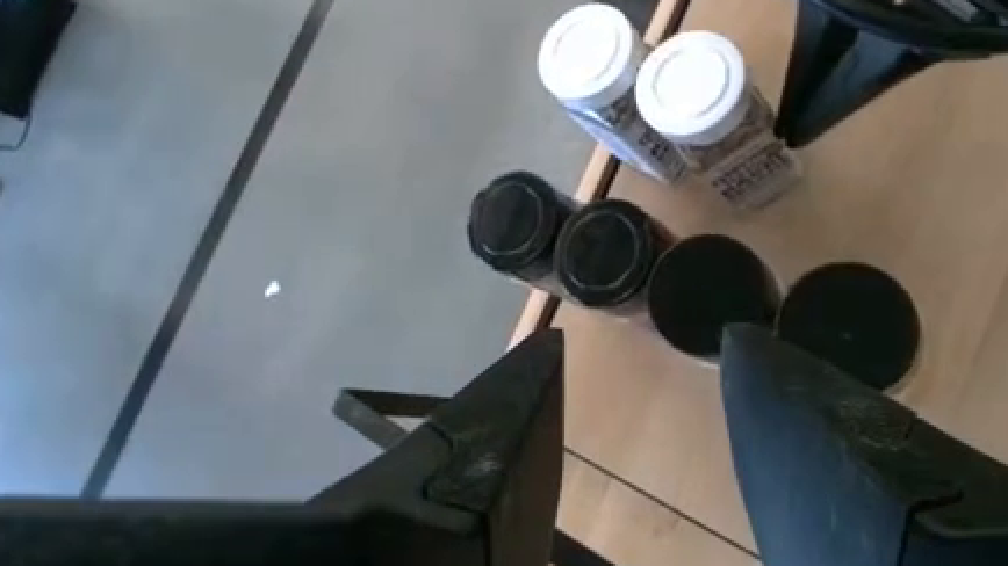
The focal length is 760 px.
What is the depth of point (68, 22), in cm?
250.8
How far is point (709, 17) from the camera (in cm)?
41.9
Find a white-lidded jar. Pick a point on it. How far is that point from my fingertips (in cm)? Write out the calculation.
Where the fingertips would meet: pixel (637, 362), depth: about 11.0 cm
White-lidded jar: pixel (704, 107), depth: about 28.7 cm
Ahead = object depth - fingertip depth = 28.7 - 11.0 = 17.7 cm
Right of the fingertips: about 4.2 cm
Down from the fingertips: about -6.6 cm
Distance = sqrt(ahead^2 + right^2 + down^2) = sqrt(17.7^2 + 4.2^2 + (-6.6)^2) = 19.4 cm
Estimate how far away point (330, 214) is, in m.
1.698
